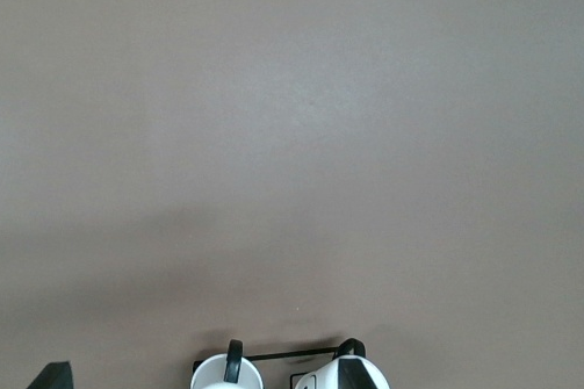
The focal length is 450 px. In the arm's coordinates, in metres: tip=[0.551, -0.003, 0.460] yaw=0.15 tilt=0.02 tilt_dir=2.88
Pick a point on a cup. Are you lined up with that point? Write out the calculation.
Cup: at (226, 388)
Going straight down, the gripper lands at: (231, 211)
Offset right in the image: about -0.005 m
Offset up in the image: about -0.183 m
Image right, in the arm's axes = (cos(yaw), sin(yaw)) = (cos(0.15), sin(0.15)) = (0.989, 0.149)
Image up, in the arm's axes = (-sin(yaw), cos(yaw)) = (-0.149, 0.989)
Move = offset right * image right + offset up * image up = -0.005 * (0.989, 0.149) + (-0.183) * (-0.149, 0.989) = (0.022, -0.182) m
Goal = tip + move = (0.551, -0.003) + (0.022, -0.182) = (0.573, -0.185) m
Length of the move = sqrt(0.022^2 + (-0.182)^2) = 0.183 m
Lined up (within 0.02 m)? 0.183 >= 0.02, so no
